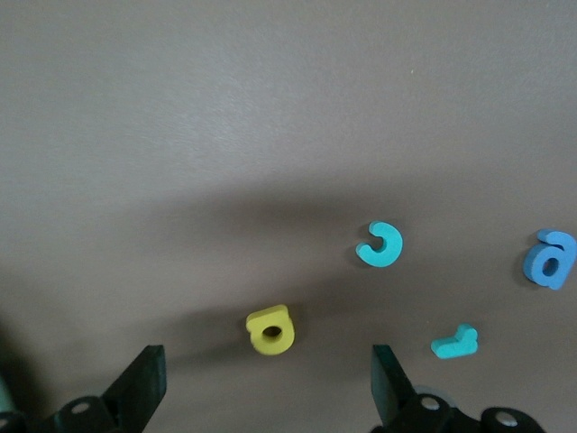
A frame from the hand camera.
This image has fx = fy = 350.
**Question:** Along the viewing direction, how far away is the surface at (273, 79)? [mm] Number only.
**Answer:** 179

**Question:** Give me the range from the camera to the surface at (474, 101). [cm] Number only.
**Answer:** 18.8

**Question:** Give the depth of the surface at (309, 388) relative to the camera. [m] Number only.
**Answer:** 0.209

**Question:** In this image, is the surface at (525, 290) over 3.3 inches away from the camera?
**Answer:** Yes

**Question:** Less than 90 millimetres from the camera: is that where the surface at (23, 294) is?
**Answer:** No

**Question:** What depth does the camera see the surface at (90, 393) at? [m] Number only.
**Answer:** 0.199

